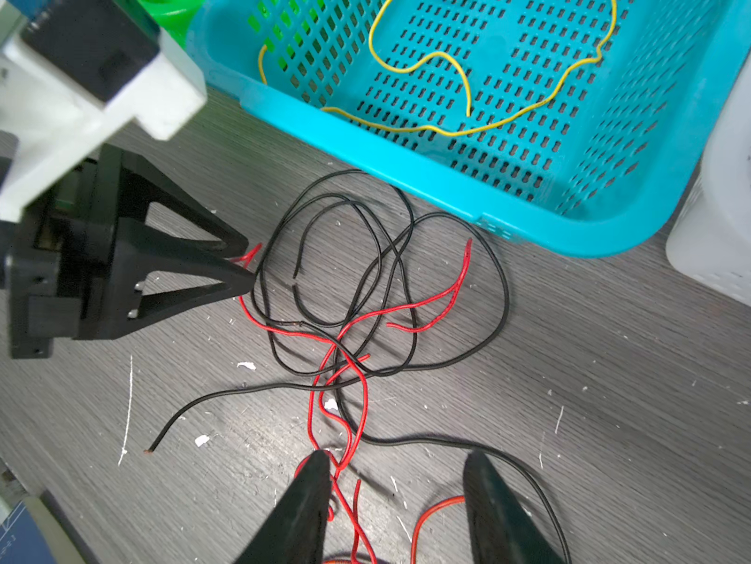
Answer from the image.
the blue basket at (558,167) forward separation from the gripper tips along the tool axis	18 centimeters
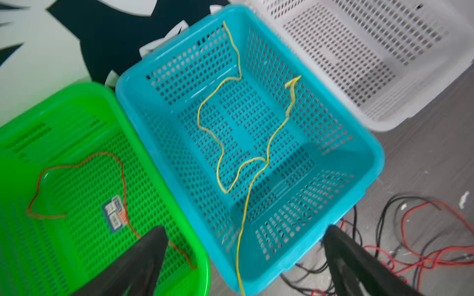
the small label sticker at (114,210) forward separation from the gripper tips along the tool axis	16 centimeters
